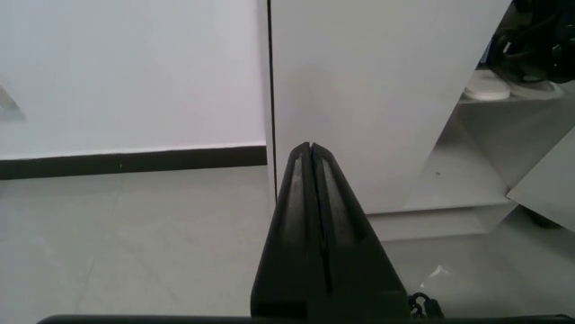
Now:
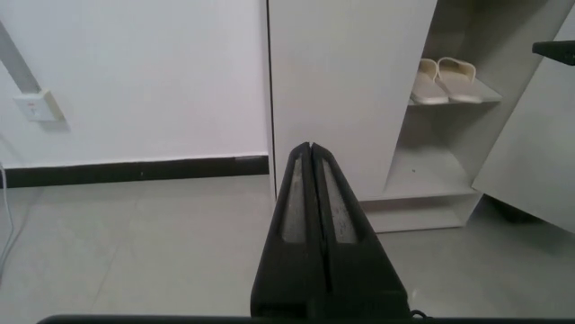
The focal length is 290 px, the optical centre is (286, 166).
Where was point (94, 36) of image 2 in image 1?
out of view
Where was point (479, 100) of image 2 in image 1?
[542, 100]
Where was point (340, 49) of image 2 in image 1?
[374, 38]
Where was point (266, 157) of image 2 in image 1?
[264, 148]
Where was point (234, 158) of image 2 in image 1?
[227, 149]
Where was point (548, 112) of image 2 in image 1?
out of view
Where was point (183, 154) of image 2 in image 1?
[167, 144]
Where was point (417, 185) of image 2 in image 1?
[443, 194]
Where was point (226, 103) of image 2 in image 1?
[216, 86]
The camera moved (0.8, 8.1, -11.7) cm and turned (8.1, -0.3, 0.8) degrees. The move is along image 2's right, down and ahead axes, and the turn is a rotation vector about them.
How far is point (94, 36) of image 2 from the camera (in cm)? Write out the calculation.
Match in image 1: out of view, so can't triangulate
Estimated depth ≈ 59.8 cm
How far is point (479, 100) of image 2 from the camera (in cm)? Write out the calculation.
Match in image 1: (542, 100)
Lens distortion: too large to triangulate
Estimated depth ≈ 52.9 cm
